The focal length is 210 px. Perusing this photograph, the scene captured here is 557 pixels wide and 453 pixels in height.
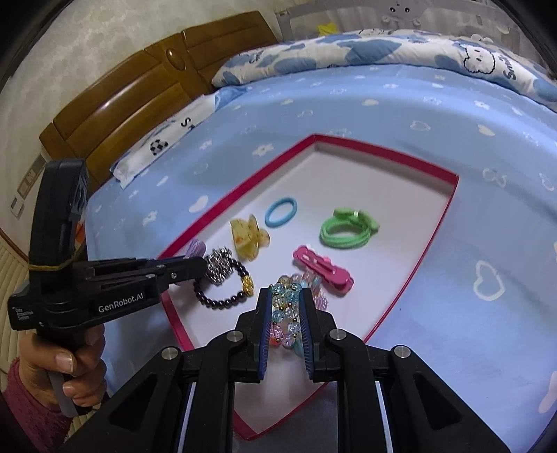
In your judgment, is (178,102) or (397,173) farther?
(178,102)

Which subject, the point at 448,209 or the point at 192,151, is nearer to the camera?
the point at 448,209

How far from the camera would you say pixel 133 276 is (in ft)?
0.393

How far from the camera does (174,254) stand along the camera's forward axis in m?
0.234

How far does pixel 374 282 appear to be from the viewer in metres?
0.156

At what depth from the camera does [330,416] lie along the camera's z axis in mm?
103

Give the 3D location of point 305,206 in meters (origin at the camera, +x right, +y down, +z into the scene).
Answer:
(0.025, -0.036, 0.236)

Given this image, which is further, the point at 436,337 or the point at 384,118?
the point at 384,118

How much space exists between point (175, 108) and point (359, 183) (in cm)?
121.5

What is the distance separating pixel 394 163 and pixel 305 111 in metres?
0.298

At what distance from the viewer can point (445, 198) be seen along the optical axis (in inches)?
6.91

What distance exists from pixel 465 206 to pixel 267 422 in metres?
0.264

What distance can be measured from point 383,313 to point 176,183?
453 millimetres

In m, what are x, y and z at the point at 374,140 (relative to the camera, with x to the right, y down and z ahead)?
(0.136, -0.146, 0.273)

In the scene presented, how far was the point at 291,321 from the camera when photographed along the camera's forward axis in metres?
0.114

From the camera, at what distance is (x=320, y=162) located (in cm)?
28.0

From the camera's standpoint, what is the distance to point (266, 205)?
25.8 centimetres
